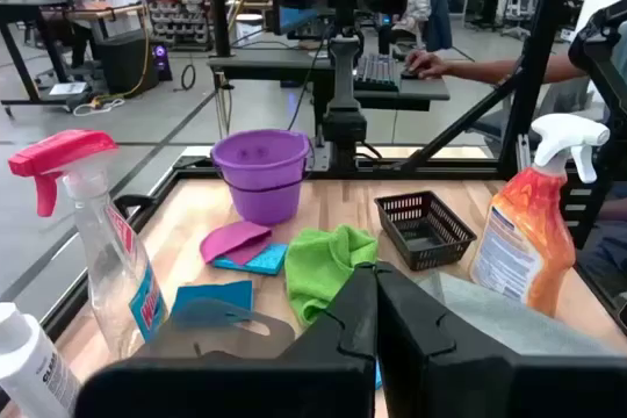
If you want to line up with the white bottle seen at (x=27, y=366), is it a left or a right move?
left
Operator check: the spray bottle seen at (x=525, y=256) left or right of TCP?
right
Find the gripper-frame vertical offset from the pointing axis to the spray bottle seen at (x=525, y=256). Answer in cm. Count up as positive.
-14.9
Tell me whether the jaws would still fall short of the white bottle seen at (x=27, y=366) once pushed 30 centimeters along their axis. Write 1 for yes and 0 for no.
0
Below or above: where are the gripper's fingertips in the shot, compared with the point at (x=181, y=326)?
above
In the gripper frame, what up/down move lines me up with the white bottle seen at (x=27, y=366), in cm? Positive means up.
-14.7
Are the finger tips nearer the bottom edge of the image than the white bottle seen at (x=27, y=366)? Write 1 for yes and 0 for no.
0
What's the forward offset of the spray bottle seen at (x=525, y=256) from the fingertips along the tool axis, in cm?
31.3
